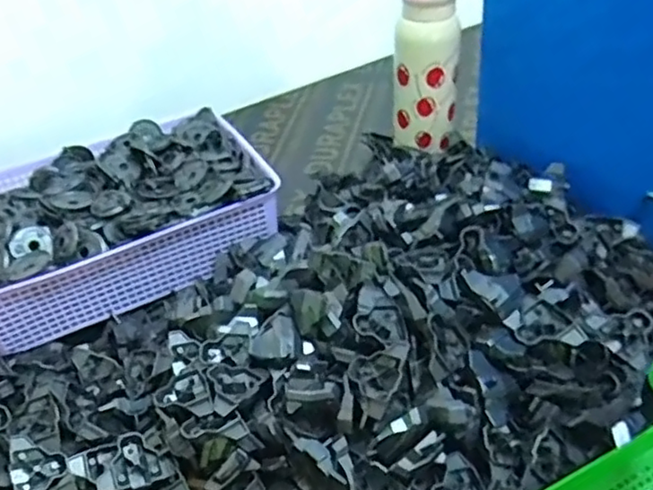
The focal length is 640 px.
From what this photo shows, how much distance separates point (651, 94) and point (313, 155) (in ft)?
1.41

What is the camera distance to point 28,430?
1.733ft

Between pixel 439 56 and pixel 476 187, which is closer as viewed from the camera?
pixel 476 187

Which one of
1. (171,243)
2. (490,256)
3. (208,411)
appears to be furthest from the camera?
(171,243)

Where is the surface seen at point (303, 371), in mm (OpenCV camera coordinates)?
(-18, 96, 486)

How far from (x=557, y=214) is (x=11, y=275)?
520mm

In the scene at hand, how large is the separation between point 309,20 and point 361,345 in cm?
41.0

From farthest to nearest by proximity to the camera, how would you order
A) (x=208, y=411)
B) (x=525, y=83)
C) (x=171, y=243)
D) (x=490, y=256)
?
(x=525, y=83) → (x=171, y=243) → (x=490, y=256) → (x=208, y=411)

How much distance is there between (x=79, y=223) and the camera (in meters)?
0.63

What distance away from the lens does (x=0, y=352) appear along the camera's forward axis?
0.59 meters

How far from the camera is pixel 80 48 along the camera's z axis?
79.8 cm

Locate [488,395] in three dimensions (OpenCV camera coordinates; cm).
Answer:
(12.1, 11.3, 48.2)

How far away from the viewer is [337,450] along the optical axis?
47.0 cm

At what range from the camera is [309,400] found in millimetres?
484

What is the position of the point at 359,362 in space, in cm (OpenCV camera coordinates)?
(2.6, 9.4, 51.2)

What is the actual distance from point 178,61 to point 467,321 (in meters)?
0.50

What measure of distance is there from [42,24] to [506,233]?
597mm

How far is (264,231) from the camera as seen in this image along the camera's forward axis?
669mm

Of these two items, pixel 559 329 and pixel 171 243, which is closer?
pixel 559 329

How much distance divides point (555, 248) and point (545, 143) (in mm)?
164

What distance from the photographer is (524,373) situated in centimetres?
50.7

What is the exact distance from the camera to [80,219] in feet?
2.08
